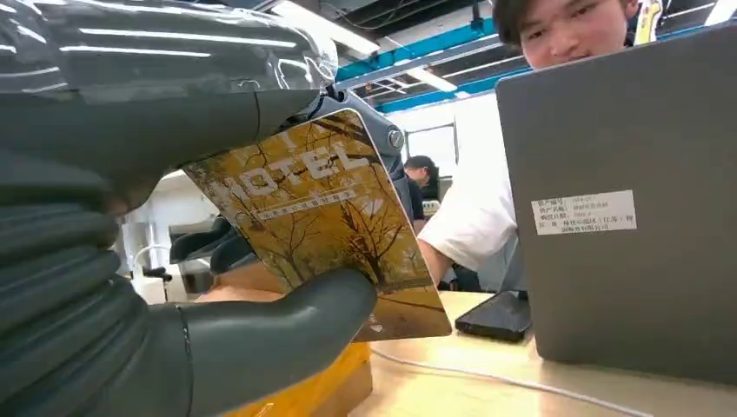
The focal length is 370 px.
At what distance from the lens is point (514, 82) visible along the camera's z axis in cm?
26.9

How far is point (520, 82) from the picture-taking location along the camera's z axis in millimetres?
267
